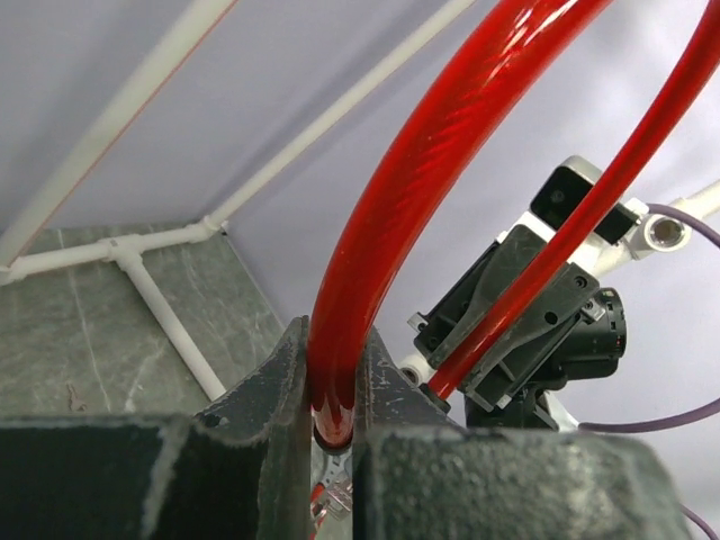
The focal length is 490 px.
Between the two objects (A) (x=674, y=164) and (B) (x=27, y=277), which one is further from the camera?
(A) (x=674, y=164)

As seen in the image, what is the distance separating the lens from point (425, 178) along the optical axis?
3.21 inches

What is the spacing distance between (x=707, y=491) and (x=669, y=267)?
0.37 meters

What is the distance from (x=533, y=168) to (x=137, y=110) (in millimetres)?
596

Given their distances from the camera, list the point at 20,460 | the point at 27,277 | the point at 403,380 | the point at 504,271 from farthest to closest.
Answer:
the point at 27,277
the point at 504,271
the point at 403,380
the point at 20,460

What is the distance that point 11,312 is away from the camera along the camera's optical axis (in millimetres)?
564

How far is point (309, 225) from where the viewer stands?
3.120 ft

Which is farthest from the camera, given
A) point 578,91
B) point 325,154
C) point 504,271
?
point 325,154

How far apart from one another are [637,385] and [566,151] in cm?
39.7

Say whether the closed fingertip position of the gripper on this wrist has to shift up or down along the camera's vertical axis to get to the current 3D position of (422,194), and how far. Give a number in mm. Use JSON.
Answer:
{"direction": "up", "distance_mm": 31}

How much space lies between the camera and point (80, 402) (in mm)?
566

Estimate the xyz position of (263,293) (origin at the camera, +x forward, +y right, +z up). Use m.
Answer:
(0.972, -0.192, -0.046)

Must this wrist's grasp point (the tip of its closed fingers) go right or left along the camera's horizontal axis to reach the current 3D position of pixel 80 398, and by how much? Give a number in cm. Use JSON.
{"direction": "left", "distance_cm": 32.4}

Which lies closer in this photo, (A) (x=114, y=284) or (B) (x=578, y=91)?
(A) (x=114, y=284)

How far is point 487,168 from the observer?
0.81 meters

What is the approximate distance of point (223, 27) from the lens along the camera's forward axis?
0.55 metres

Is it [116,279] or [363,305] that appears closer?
[363,305]

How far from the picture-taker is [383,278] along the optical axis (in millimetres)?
94

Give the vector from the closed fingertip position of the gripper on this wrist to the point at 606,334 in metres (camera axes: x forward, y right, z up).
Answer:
(0.205, 0.187, -0.029)

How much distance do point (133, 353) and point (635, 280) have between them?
761 mm

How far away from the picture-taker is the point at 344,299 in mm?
97

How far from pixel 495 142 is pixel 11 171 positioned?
67.4 centimetres

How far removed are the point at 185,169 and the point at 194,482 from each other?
796mm

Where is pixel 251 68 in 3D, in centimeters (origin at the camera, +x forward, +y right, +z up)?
(64.8, -14.5, 27.0)

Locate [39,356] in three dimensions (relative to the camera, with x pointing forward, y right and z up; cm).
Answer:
(56.0, -37.2, -10.0)

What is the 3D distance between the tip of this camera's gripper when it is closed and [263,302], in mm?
827

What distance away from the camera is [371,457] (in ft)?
0.11
